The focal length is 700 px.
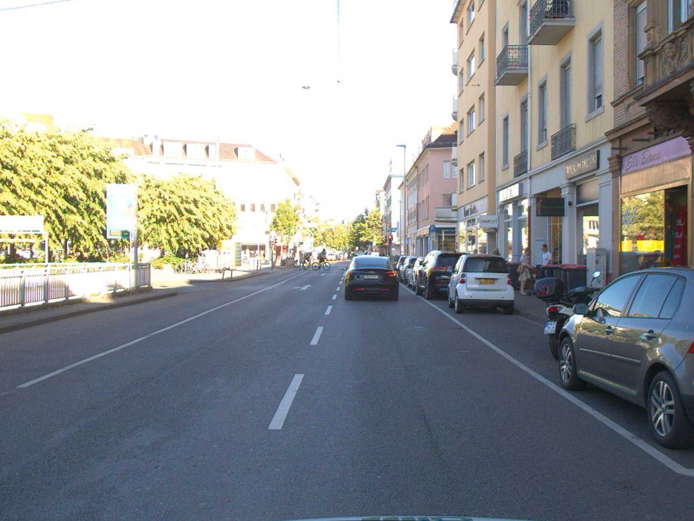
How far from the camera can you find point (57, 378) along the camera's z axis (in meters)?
8.73

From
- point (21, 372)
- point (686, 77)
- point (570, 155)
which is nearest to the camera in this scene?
point (21, 372)

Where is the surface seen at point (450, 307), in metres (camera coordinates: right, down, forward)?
(3.05, 1.31, 20.53)

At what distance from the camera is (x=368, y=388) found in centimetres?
805

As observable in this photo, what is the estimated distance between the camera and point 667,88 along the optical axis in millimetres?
12974

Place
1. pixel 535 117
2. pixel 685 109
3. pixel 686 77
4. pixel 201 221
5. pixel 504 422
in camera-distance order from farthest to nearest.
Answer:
1. pixel 201 221
2. pixel 535 117
3. pixel 685 109
4. pixel 686 77
5. pixel 504 422

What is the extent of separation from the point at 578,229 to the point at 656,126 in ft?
25.6

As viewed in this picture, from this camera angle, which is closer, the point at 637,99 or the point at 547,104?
the point at 637,99

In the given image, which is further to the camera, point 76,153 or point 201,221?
point 201,221

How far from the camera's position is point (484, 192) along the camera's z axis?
38301 mm

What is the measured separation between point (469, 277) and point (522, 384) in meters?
10.4

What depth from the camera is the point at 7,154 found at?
3285 centimetres

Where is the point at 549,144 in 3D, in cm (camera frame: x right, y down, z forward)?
(739, -401, 2515)

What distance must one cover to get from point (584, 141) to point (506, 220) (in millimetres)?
12544

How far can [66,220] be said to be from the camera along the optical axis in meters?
36.7

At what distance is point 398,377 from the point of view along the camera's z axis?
28.8ft

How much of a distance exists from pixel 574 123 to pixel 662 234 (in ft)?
24.4

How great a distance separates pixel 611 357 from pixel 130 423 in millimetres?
4757

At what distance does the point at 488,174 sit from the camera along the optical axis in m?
37.1

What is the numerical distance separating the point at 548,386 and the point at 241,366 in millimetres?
4127

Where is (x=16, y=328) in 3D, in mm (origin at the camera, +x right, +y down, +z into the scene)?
(-7081, 1399, 15399)

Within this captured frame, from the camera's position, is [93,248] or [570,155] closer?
[570,155]

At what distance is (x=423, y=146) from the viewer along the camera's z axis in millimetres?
77238
